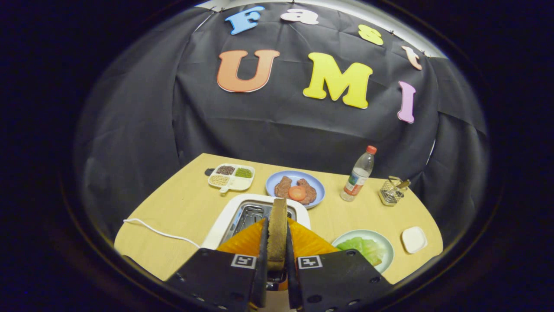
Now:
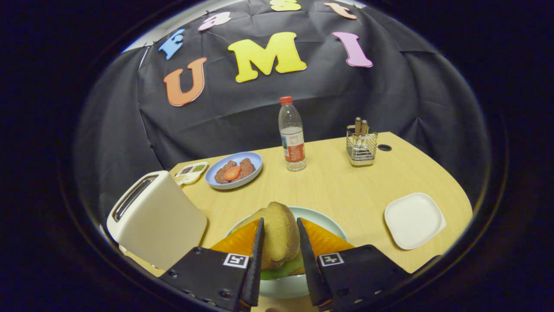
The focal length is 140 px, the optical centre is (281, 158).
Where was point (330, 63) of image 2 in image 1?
[385, 111]
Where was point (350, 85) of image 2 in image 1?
[390, 134]
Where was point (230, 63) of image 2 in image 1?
[303, 71]
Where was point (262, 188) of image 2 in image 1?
[327, 213]
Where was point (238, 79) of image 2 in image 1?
[305, 92]
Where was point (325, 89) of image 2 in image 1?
[372, 132]
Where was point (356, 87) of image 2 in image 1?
[392, 137]
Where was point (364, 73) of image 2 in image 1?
[404, 126]
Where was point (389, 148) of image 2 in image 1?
[403, 196]
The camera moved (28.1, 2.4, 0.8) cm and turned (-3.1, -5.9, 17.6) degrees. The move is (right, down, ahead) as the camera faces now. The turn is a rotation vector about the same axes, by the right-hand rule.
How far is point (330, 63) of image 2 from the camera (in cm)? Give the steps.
Match in image 1: (385, 111)
Lens distortion: too large to triangulate
Depth ≈ 50.0 cm
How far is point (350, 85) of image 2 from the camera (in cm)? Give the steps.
Match in image 1: (390, 134)
Lens distortion: too large to triangulate
Depth ≈ 55.2 cm
